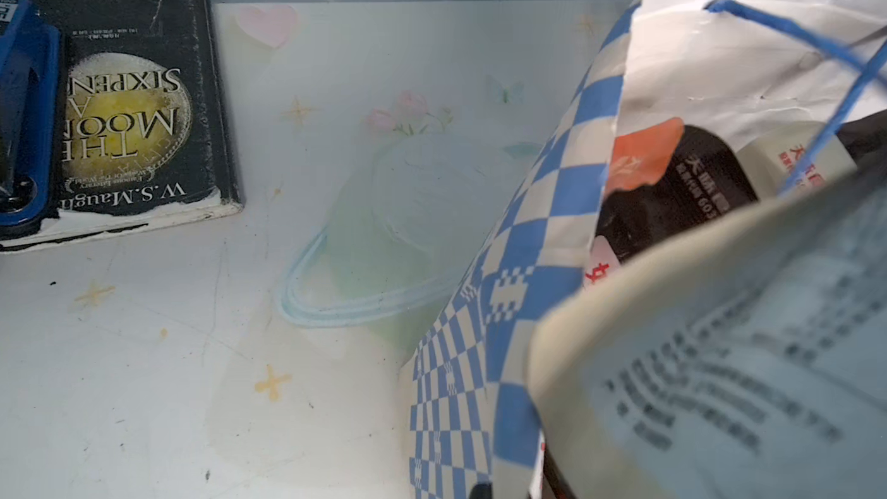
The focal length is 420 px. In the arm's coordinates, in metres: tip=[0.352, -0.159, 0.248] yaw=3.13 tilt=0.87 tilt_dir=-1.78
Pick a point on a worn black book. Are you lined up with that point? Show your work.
Worn black book: pixel (130, 106)
Spot straight below the gripper: (442, 457)
Error right in the image ~ -0.236 m
Error up in the image ~ 0.225 m
Image right, in the arm's axes = (cos(yaw), sin(yaw)) = (cos(3.13), sin(3.13)) = (-1.000, 0.012)
Image up, in the arm's axes = (-sin(yaw), cos(yaw)) = (-0.012, -1.000)
Move = error right * image right + error up * image up = -0.236 * (-1.000, 0.012) + 0.225 * (-0.012, -1.000) = (0.233, -0.228) m
Goal = tip + move = (0.352, -0.159) + (0.233, -0.228) = (0.585, -0.387) m
Length of the move = sqrt(0.233**2 + (-0.228)**2) = 0.326 m
Lined up (within 0.02 m)? 0.326 >= 0.02, so no
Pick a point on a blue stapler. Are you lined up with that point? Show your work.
Blue stapler: pixel (19, 72)
Spot straight below the gripper: (442, 457)
Error right in the image ~ -0.280 m
Error up in the image ~ 0.215 m
Image right, in the arm's axes = (cos(yaw), sin(yaw)) = (cos(3.13), sin(3.13)) = (-1.000, 0.012)
Image up, in the arm's axes = (-sin(yaw), cos(yaw)) = (-0.012, -1.000)
Move = error right * image right + error up * image up = -0.280 * (-1.000, 0.012) + 0.215 * (-0.012, -1.000) = (0.277, -0.218) m
Goal = tip + move = (0.352, -0.159) + (0.277, -0.218) = (0.629, -0.377) m
Length of the move = sqrt(0.277**2 + (-0.218)**2) = 0.352 m
Lined up (within 0.02 m)? 0.352 >= 0.02, so no
